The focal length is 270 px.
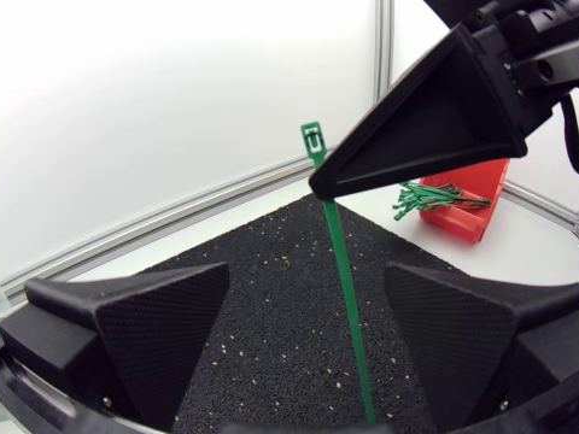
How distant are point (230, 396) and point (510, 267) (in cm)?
46.6

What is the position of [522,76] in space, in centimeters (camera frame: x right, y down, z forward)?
(7.3, -4.3, 5.3)

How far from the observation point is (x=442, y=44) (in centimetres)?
6.4

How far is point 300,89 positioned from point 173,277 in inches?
23.75

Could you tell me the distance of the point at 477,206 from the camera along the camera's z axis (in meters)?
0.48

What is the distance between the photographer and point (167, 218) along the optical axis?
1.536 ft

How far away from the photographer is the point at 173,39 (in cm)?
36.2

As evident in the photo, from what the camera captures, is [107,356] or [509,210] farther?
[509,210]

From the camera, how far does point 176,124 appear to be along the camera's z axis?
447 mm

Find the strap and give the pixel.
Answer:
[346, 300]

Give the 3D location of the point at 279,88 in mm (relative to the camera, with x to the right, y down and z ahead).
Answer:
(-25, -278, 548)

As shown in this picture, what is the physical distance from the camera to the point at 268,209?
543 mm

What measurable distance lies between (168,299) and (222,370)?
24.3 centimetres

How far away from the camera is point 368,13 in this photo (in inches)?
23.30

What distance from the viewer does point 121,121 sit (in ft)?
1.24

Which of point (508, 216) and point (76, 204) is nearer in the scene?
point (76, 204)

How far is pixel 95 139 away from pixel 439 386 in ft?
1.66

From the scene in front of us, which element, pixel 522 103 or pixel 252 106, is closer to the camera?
pixel 522 103
